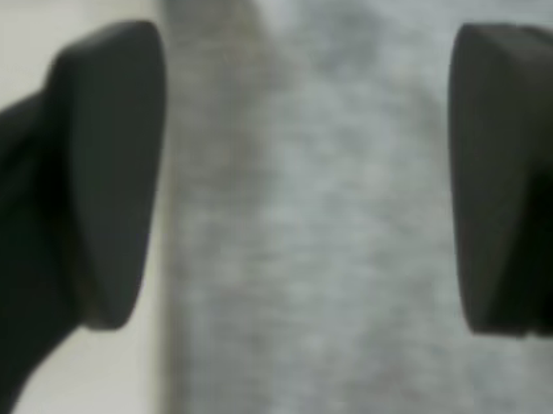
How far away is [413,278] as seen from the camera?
14.8 centimetres

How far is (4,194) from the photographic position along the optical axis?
0.080 m

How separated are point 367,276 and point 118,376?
5.3 cm

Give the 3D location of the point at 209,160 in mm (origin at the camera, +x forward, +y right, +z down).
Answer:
(145, -13, -10)

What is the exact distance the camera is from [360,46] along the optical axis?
0.485 ft

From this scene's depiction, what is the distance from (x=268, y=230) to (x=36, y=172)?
0.222 feet

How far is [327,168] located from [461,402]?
0.177 feet

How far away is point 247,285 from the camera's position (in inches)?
5.76

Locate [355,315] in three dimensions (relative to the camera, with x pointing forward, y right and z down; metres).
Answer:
(0.147, 0.016, 0.021)

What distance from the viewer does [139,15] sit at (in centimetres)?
14.7

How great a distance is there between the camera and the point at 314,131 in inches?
5.80

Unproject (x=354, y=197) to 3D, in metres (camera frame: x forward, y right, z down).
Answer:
(0.148, 0.016, -0.002)

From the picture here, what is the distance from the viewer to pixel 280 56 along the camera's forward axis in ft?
0.480

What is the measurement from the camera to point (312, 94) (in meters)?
0.147

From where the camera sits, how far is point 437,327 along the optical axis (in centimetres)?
14.7
